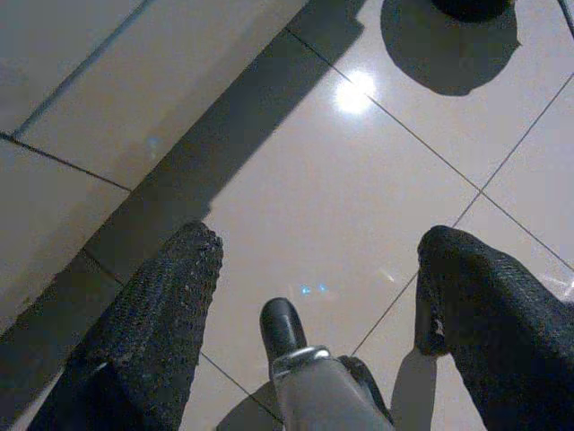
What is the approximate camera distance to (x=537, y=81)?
2.379ft

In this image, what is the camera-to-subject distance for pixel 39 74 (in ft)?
0.899

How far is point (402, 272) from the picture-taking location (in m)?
0.673

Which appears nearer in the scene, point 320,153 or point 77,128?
point 77,128

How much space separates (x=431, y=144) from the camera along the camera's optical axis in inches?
27.54

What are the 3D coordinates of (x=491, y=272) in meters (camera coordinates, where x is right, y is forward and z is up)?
(0.041, 0.073, -0.011)

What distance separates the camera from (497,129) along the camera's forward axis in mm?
711

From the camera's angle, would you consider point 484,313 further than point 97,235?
No

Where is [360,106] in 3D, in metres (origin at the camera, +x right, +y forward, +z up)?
(0.136, 0.695, 0.207)

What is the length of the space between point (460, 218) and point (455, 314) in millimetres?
674

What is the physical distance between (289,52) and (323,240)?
362mm

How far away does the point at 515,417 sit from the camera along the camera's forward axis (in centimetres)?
6.4

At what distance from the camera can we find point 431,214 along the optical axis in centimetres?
68.8

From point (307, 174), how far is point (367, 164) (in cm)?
11.5

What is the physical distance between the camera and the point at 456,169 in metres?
0.699

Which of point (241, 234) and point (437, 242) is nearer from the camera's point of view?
point (437, 242)

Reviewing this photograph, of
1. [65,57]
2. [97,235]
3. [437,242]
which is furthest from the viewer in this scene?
[97,235]

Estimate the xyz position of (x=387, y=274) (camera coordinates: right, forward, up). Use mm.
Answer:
(180, 670, -108)

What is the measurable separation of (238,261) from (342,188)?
0.233 metres

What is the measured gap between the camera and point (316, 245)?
66.8 centimetres

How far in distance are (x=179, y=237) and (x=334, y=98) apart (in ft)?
2.144

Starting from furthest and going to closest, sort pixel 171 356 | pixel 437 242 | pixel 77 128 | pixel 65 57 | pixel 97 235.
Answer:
1. pixel 97 235
2. pixel 77 128
3. pixel 65 57
4. pixel 437 242
5. pixel 171 356

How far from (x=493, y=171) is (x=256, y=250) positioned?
1.573 feet
